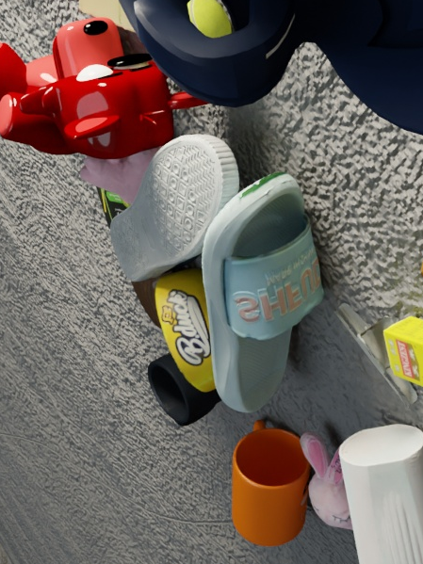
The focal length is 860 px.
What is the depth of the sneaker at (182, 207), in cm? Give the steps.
Opposite edges: (218, 138), (129, 281)
True span across the line of sight ≈ 14.9 cm
Span in pixels = √((218 − 129)² + (281 − 138)²) = 168 px
Depth = focal length × true span ÷ span in pixels = 860 × 14.9 ÷ 168 = 76.3 cm
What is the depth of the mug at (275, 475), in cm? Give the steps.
Opposite edges: (263, 419), (263, 546)
True span across the line of sight ≈ 13.1 cm
Span in pixels = 546 − 419 = 127 px
Depth = focal length × true span ÷ span in pixels = 860 × 13.1 ÷ 127 = 88.7 cm
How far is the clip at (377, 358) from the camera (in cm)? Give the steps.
Opposite edges: (343, 302), (414, 402)
True span across the line of sight ≈ 9.8 cm
Span in pixels = √((414 − 343)² + (402 − 302)²) = 123 px
Depth = focal length × true span ÷ span in pixels = 860 × 9.8 ÷ 123 = 68.5 cm
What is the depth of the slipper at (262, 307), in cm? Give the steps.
Opposite edges: (250, 184), (273, 397)
True span across the line of sight ≈ 17.7 cm
Span in pixels = √((273 − 250)² + (397 − 184)²) = 214 px
Depth = focal length × true span ÷ span in pixels = 860 × 17.7 ÷ 214 = 71.1 cm
